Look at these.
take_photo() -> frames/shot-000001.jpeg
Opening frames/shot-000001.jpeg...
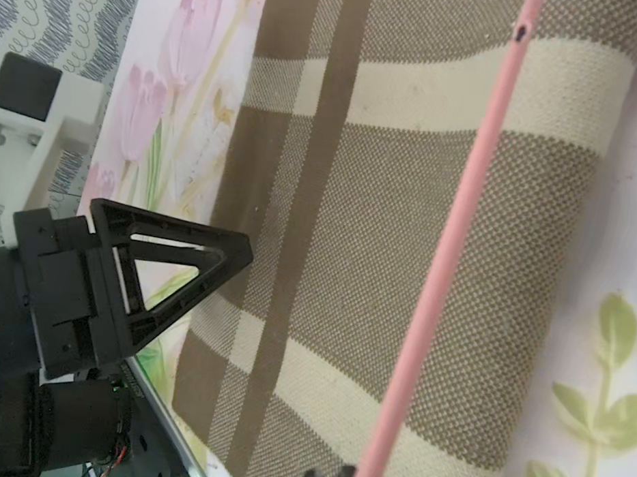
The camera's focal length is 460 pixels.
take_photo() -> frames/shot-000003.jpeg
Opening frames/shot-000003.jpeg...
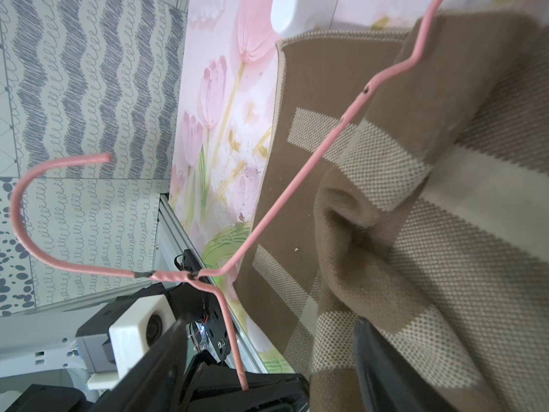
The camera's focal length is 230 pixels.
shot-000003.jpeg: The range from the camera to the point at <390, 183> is 13.2 cm.
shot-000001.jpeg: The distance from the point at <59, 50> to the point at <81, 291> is 46.2 cm.
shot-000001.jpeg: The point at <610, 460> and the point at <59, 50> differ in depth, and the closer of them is the point at <610, 460>.
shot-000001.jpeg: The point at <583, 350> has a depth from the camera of 17.6 cm.
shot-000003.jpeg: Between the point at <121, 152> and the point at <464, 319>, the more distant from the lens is the point at <121, 152>.
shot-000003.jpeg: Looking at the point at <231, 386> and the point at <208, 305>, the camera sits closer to the point at <231, 386>.
